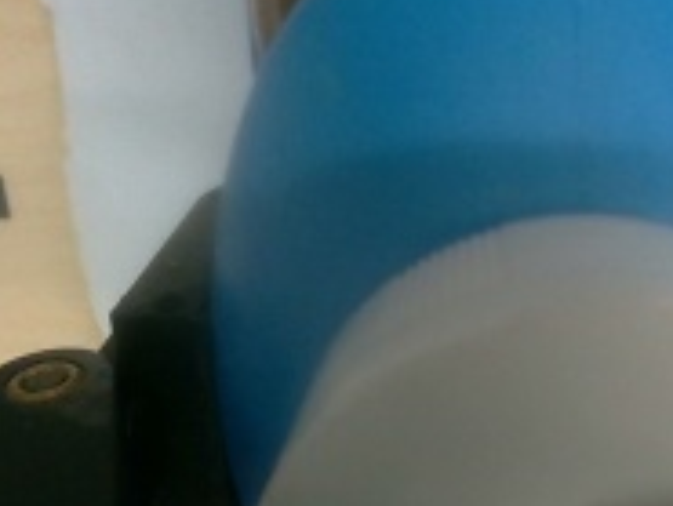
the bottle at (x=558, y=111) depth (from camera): 74mm
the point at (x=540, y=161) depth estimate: 74mm
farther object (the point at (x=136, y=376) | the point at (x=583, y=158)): the point at (x=136, y=376)
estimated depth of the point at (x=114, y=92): 354mm
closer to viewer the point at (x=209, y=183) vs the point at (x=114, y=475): the point at (x=114, y=475)
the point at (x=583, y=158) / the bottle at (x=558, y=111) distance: 5mm
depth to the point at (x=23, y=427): 83mm
